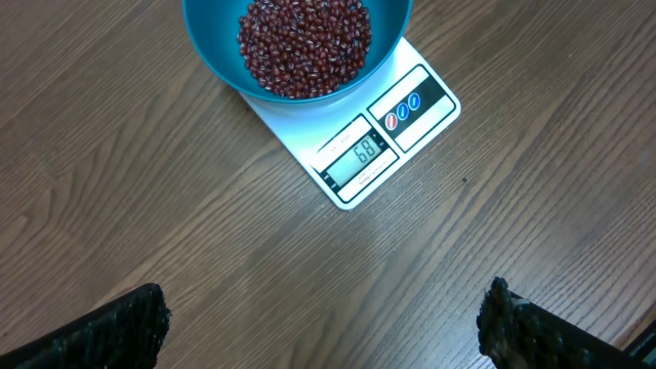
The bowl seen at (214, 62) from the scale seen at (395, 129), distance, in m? approx. 0.166 metres
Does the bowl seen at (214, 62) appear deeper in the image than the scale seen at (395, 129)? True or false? false
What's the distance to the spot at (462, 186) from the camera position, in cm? approx. 32.3 centimetres
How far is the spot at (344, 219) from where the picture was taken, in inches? approx. 12.8 inches
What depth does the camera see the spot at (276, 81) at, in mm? approx. 288 millimetres
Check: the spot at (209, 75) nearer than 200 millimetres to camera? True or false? false
